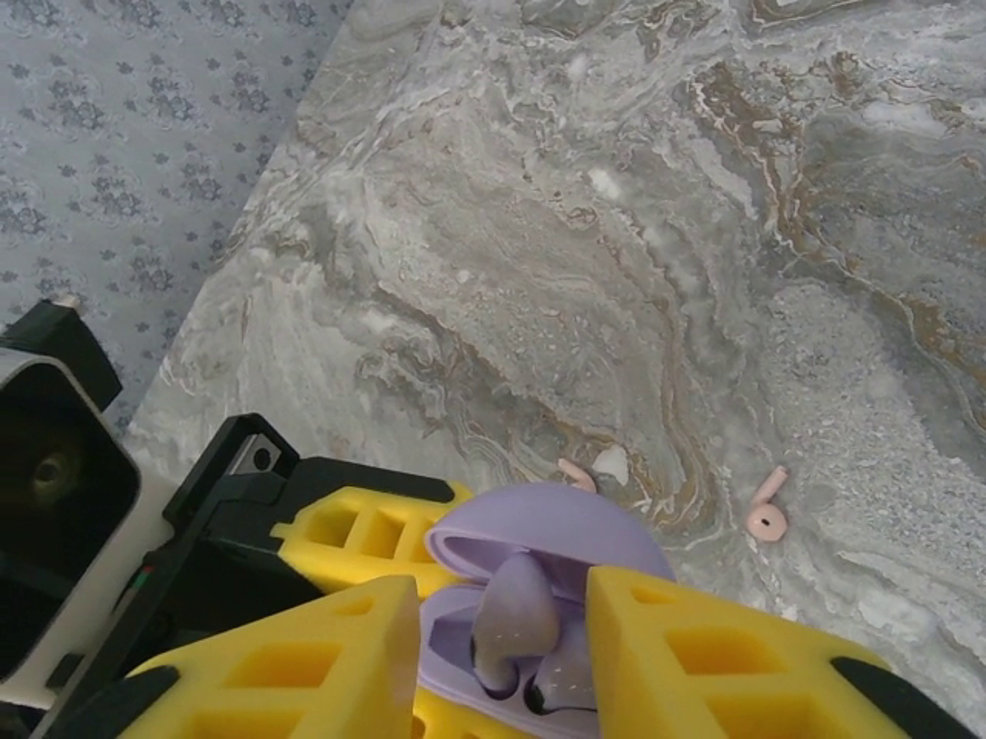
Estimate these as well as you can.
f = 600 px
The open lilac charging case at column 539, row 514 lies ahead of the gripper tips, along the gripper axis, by 1.7cm.
